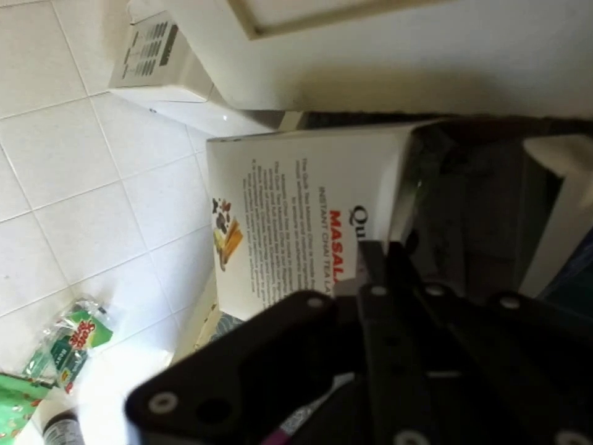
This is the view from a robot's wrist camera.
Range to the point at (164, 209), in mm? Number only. 641
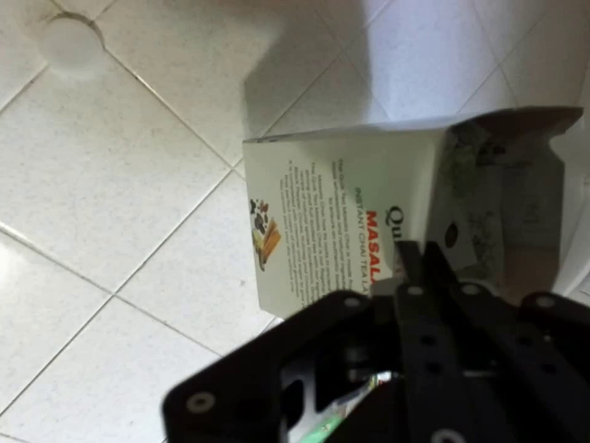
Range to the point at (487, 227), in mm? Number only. 184
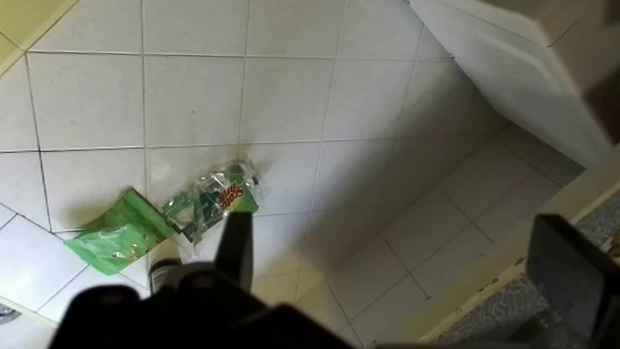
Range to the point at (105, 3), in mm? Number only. 490
